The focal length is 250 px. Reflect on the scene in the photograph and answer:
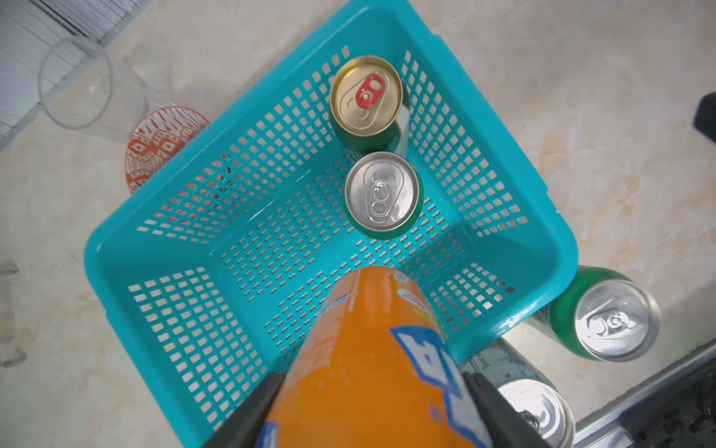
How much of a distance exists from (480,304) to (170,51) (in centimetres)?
45.6

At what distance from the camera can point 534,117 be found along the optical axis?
280 millimetres

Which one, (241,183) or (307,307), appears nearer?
(241,183)

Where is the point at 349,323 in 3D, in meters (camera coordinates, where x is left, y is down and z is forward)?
(0.005, 0.028, 0.083)

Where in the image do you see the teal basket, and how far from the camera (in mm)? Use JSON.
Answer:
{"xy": [116, 248], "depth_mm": 232}

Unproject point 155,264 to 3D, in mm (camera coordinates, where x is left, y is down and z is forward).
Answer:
(221, 29, 263)

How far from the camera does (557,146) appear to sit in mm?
278

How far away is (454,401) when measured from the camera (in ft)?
0.20

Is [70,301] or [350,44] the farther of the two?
[70,301]

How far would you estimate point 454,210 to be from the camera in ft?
0.91

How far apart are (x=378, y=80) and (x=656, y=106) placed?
0.32 metres

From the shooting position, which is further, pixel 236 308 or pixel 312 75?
pixel 236 308

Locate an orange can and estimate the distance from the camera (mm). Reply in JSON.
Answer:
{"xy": [367, 350], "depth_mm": 69}

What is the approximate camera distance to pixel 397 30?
191mm

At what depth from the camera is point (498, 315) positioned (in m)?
0.19

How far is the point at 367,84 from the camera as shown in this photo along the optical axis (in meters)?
0.18

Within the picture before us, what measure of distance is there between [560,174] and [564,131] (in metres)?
0.04

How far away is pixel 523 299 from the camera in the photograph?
0.606 ft

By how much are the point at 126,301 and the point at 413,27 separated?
32.6 centimetres
